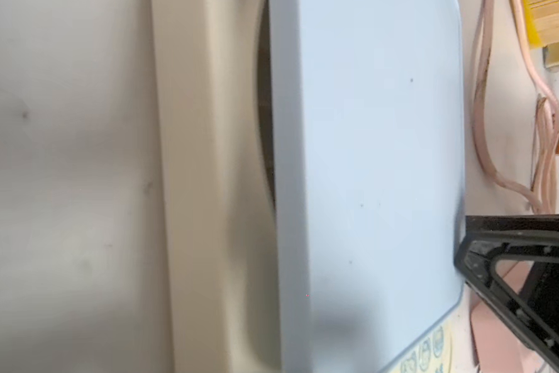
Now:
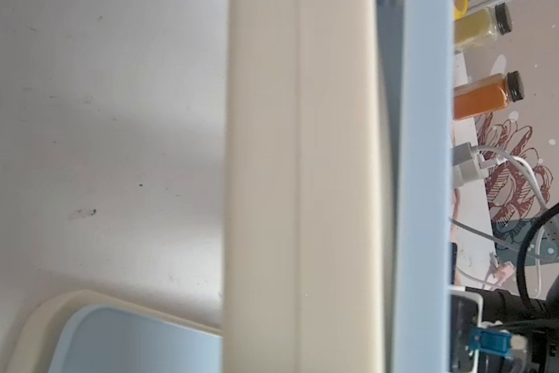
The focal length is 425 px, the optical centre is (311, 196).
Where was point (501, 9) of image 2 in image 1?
out of view
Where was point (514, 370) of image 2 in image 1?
moved
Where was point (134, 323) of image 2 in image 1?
out of view
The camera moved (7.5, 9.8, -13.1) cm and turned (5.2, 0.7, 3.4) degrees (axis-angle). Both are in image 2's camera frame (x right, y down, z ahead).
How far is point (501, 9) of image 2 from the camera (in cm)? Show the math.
Same point in image 1: out of view, so can't triangulate
Depth by eye ≈ 63.9 cm
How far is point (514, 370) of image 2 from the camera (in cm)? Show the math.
Same point in image 1: it moved, so can't triangulate
Depth by eye ≈ 25.9 cm
